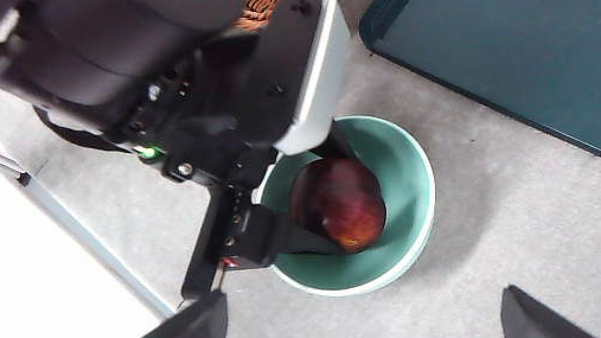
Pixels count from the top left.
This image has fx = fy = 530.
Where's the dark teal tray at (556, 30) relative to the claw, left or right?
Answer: Right
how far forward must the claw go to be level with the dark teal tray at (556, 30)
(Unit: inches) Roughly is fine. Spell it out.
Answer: Twelve inches
